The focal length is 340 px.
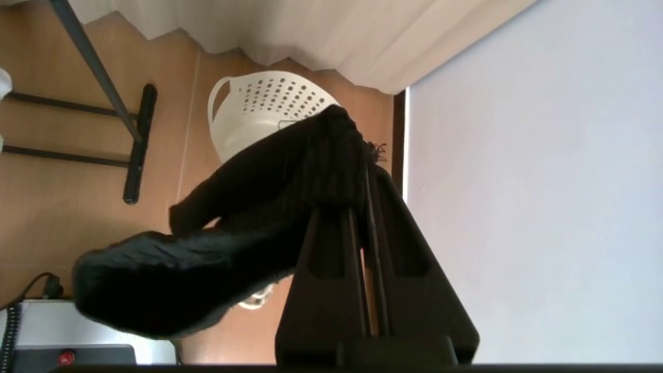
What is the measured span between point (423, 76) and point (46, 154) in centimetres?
131.0

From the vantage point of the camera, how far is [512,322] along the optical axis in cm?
85.2

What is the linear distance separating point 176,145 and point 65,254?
18.34 inches

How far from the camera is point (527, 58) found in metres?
0.902

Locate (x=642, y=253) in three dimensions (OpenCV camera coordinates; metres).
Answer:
(0.583, 0.125, 0.622)

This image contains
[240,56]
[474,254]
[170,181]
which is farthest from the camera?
[240,56]

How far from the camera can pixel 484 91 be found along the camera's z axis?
3.384 feet

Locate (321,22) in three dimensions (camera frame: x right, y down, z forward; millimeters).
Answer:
(-28, -518, 1057)

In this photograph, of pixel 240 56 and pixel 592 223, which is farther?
pixel 240 56

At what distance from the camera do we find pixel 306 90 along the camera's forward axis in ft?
3.503

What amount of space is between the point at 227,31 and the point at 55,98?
583 mm

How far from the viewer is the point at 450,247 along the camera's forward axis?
109.1cm

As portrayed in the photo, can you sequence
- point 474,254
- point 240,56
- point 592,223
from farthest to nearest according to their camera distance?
point 240,56 → point 474,254 → point 592,223

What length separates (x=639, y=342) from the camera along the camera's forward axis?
1.998ft

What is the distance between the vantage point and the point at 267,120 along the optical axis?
1.253 m

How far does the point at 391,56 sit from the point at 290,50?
0.368 meters

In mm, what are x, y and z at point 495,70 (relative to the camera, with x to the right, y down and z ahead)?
(494, -345, 1000)

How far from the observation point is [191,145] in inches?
46.34

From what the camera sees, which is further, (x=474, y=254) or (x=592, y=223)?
(x=474, y=254)

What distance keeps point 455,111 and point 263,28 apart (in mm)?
698

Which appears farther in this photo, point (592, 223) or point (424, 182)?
point (424, 182)

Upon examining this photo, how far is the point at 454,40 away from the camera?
108.0 cm

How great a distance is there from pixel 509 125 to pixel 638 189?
35.5 centimetres
